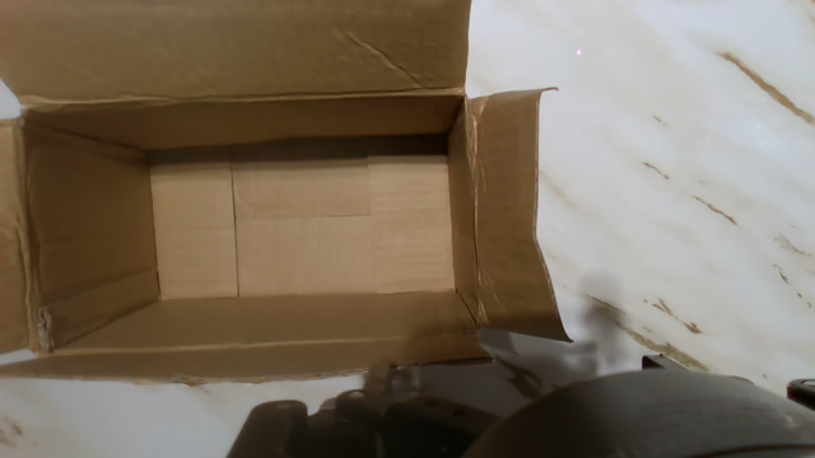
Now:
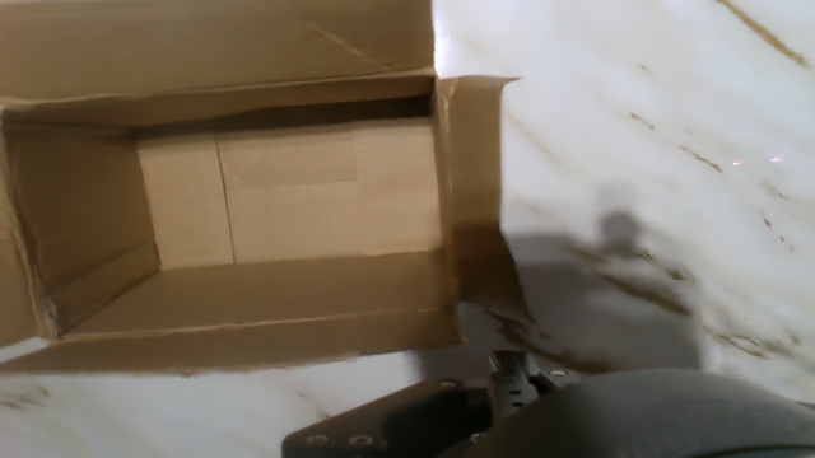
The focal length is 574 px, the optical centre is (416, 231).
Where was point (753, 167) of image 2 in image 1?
[768, 220]
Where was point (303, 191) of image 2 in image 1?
[315, 225]
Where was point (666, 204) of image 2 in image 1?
[682, 254]
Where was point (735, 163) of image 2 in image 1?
[749, 215]
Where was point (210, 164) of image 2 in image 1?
[223, 193]
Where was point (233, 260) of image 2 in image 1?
[237, 292]
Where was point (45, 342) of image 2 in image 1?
[35, 355]
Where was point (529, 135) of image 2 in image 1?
[544, 179]
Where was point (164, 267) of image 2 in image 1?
[164, 298]
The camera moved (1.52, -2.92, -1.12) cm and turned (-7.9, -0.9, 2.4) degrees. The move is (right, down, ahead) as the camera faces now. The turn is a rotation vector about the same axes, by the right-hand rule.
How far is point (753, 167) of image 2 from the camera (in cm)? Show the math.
Match in image 1: (768, 220)
Lens distortion: small
Without the rotation = (768, 220) rotated by (7.9, 0.9, -2.4) degrees = (783, 124)
Disparity in y = 124 - 167 = -43 px
Pixels from centre = 124 - 231 = -107 px
Depth = (focal length · move down - pixels from centre · move ahead) / disparity = (574 · (-2.92) - (-107) · (-1.12)) / (-43) = (-1676.08 - 119.84) / (-43) = -1795.92 / (-43) = 41.8 cm
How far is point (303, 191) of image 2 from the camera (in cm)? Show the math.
Match in image 1: (315, 225)
Lens distortion: small
Without the rotation = (315, 225) rotated by (7.9, 0.9, -2.4) degrees = (321, 149)
Disparity in y = 149 - 191 = -42 px
Pixels from centre = 149 - 231 = -82 px
Depth = (focal length · move down - pixels from centre · move ahead) / disparity = (574 · (-2.92) - (-82) · (-1.12)) / (-42) = (-1676.08 - 91.84) / (-42) = -1767.92 / (-42) = 42.1 cm
